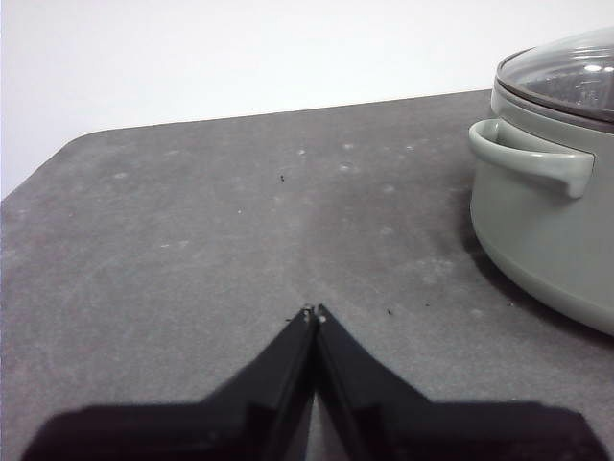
Seen from the camera, which is farther off, pixel column 72, row 78 or pixel column 328, row 322? Tell me briefly.
Looks like pixel column 72, row 78.
How much distance lies between pixel column 329, row 410 and pixel column 177, row 229, point to point? Tell me briefly.
0.365 m or so.
Distance from pixel column 72, row 78 to pixel column 106, row 294? Answer in a sentence.
They're about 0.502 m apart.
closer one? pixel column 329, row 410 / pixel column 409, row 276
Answer in a sentence.
It's pixel column 329, row 410.
Q: distance between pixel column 328, row 322 and pixel column 409, row 276? Answer in a sentence.
That's roughly 0.237 m.
Guess how far pixel column 177, row 229 is from the lens. Answer in a sentence.
I'd estimate 0.432 m.
does pixel column 175, row 342 sit closer to the lens than pixel column 106, row 294 does
Return a boolean.
True
